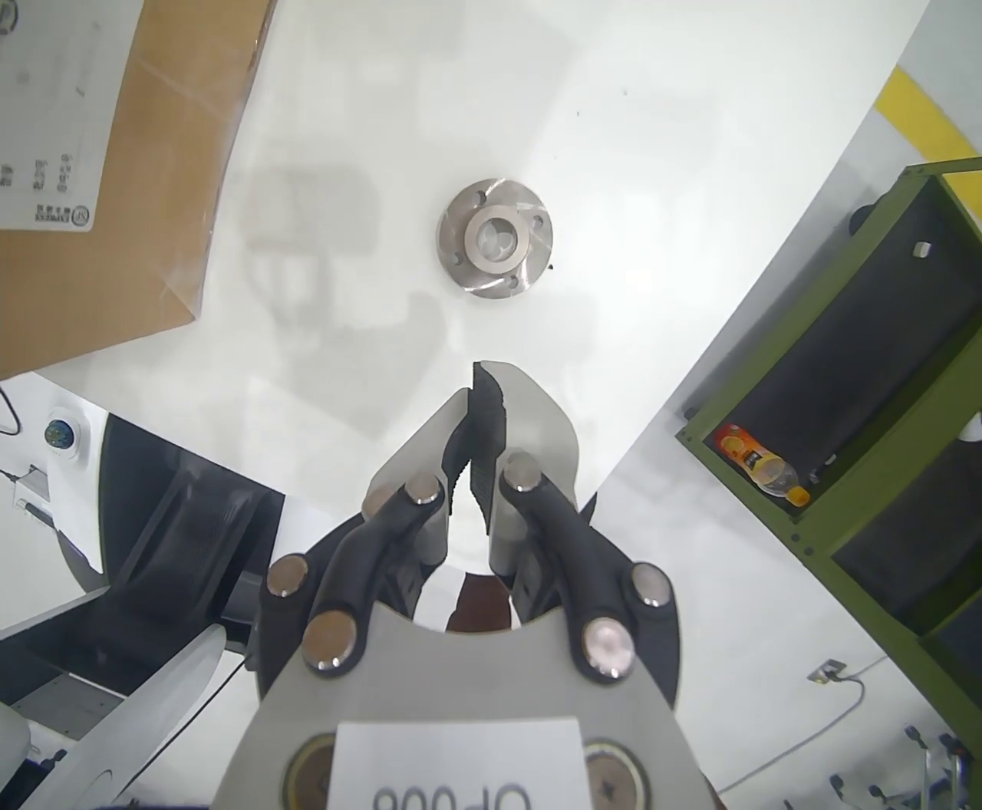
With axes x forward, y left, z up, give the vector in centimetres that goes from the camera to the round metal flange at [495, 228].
(18.4, -0.9, 8.2)
